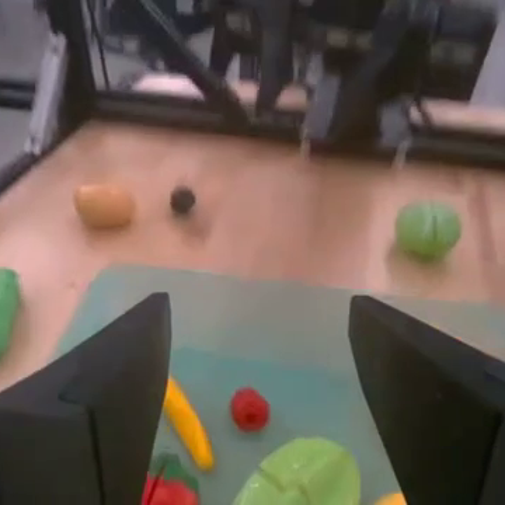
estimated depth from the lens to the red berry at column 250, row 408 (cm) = 27
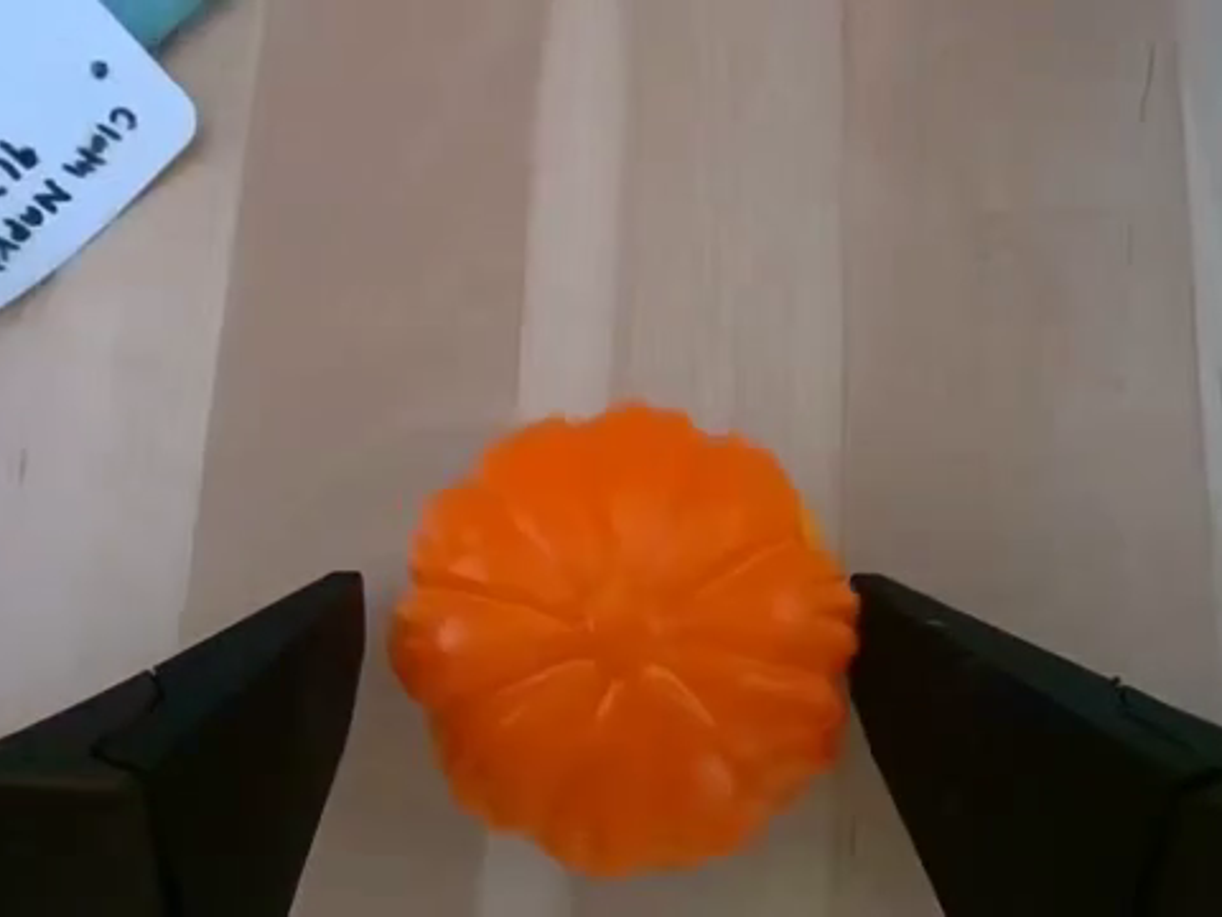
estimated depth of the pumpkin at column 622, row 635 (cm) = 9
